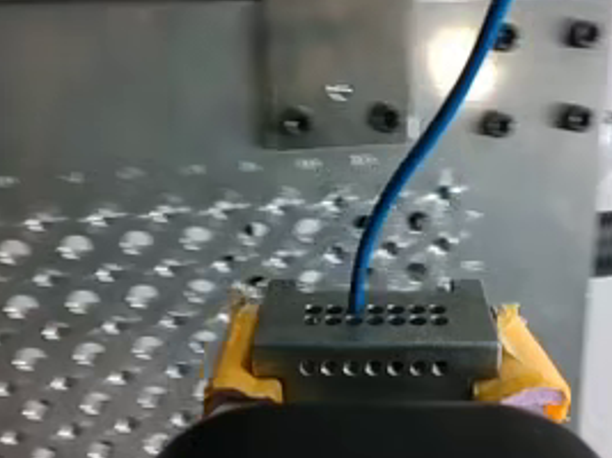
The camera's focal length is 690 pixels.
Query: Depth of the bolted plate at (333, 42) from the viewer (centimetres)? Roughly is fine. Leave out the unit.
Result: 23
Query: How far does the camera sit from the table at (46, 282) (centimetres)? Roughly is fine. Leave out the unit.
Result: 25
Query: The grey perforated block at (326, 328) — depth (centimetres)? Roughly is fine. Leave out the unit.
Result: 12
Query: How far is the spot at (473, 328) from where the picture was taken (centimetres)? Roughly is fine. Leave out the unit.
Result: 11
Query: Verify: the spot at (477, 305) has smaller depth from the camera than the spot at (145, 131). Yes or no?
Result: yes
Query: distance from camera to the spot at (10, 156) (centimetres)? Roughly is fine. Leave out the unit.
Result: 24
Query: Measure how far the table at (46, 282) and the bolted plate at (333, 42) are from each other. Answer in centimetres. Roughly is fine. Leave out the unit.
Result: 13
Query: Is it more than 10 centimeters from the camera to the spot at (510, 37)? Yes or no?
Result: yes
